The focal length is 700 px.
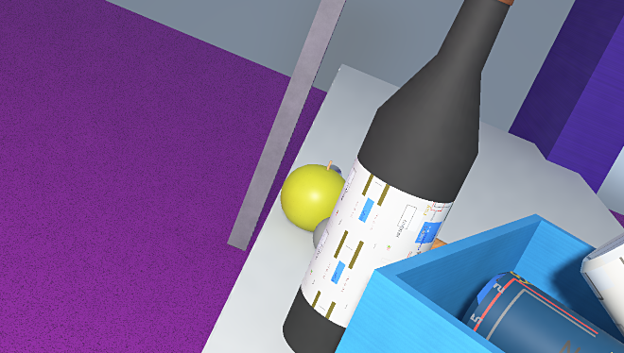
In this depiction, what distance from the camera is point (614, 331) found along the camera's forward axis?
0.61m

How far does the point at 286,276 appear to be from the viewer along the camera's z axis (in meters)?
0.62

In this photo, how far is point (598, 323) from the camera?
0.62m

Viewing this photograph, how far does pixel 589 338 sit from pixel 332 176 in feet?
0.98

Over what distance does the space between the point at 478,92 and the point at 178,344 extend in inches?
58.02

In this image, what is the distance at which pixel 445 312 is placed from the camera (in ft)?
1.29

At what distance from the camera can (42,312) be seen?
1.69 metres

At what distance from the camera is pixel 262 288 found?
584mm

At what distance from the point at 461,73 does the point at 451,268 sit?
139 millimetres

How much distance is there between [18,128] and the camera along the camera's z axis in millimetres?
2562

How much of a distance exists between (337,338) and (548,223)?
254 millimetres

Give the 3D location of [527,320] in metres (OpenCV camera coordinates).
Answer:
(0.152, 0.102, 0.492)

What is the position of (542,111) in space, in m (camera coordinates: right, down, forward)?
(0.574, -0.161, 1.736)

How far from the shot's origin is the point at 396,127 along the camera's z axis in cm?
45.7

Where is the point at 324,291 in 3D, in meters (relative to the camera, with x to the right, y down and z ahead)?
(0.009, 0.082, 0.498)

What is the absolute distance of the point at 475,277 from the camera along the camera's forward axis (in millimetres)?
561
